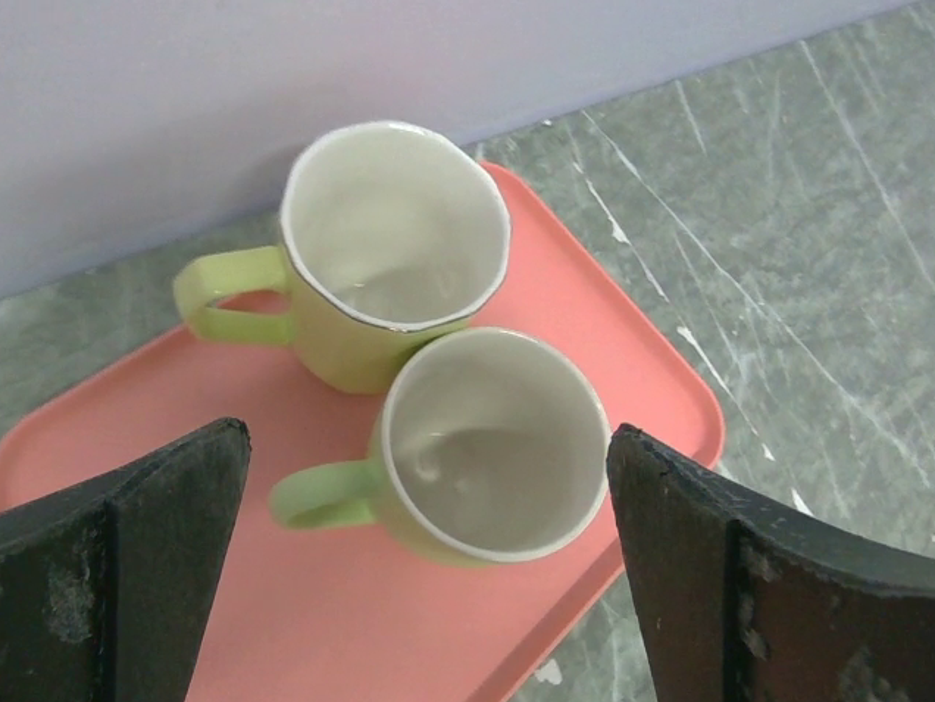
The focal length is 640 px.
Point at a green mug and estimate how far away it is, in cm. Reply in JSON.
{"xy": [353, 234], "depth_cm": 27.1}
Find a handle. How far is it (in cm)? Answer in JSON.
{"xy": [319, 499], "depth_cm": 20.6}
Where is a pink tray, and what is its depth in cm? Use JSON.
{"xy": [349, 624], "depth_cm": 27.5}
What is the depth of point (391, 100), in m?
0.326
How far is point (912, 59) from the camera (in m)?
0.553
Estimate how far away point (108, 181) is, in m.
0.273
